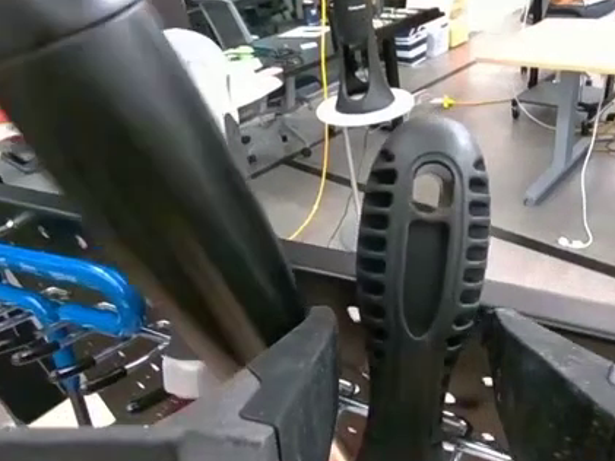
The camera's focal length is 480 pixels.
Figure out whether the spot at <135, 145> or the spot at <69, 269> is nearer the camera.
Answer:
The nearer one is the spot at <135, 145>.
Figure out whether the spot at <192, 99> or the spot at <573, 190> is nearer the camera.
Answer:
The nearer one is the spot at <192, 99>.
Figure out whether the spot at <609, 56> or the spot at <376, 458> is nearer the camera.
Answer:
The nearer one is the spot at <376, 458>.
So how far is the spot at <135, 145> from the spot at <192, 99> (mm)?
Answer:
Close to 14 mm.
